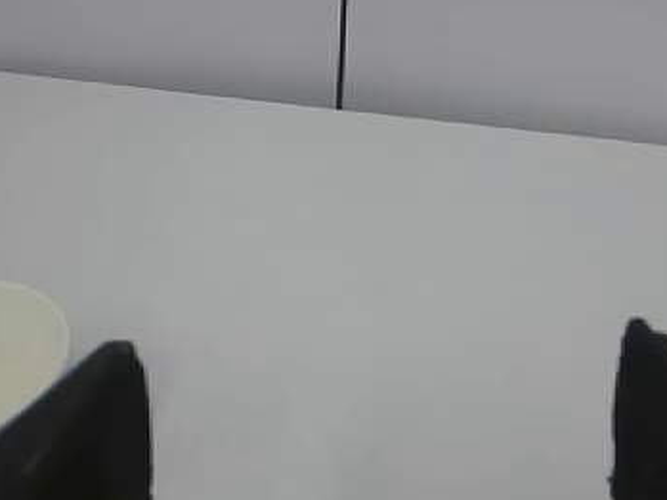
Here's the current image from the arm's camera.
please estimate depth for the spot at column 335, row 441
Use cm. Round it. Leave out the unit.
39
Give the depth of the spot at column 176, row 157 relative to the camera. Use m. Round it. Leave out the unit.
0.55
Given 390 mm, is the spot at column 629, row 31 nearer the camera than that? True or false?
false
